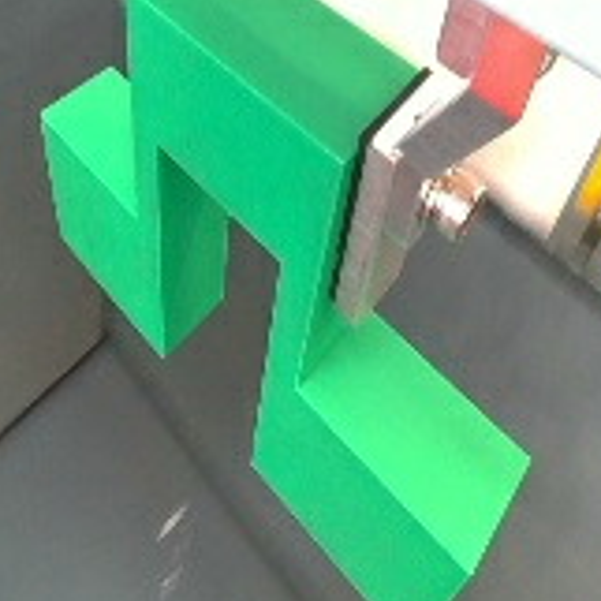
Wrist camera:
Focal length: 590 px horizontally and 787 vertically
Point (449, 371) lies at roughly 34 cm from the camera.
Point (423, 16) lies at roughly 40 cm from the camera.
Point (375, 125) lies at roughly 12 cm from the camera.
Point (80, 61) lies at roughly 41 cm from the camera.
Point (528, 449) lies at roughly 33 cm from the camera.
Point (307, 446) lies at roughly 16 cm from the camera.
